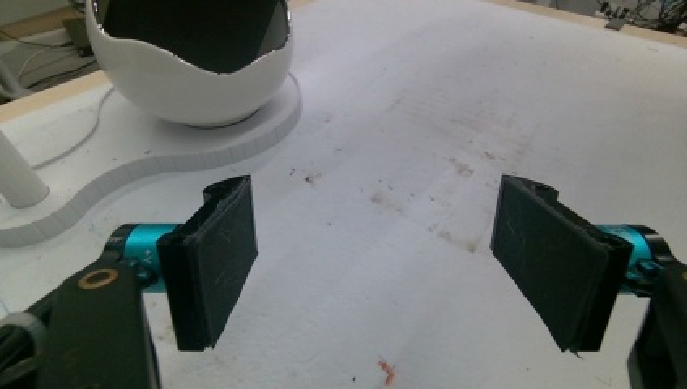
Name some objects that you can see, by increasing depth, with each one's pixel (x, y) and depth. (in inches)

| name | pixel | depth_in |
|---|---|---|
| white cylindrical post | [20, 185] | 8.0 |
| white bowl | [193, 70] | 8.4 |
| white wavy base | [128, 145] | 10.0 |

